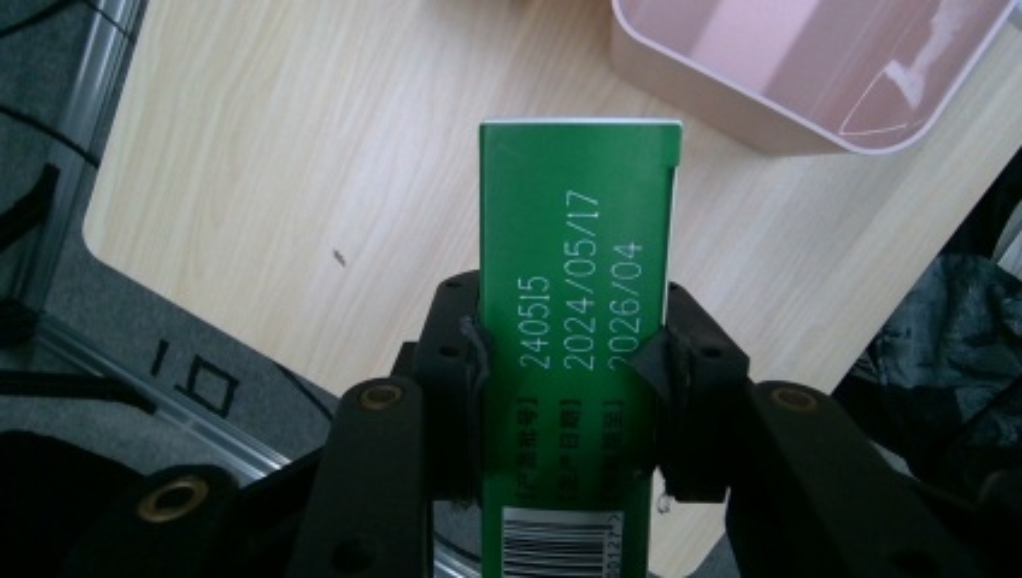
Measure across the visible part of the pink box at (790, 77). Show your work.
True span ≈ 17.8 cm
Edges: (623, 77), (965, 77)
Span in the image = 965 − 623 = 342 px
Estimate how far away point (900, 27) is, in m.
0.33
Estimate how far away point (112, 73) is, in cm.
107.4
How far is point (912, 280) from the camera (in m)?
0.36
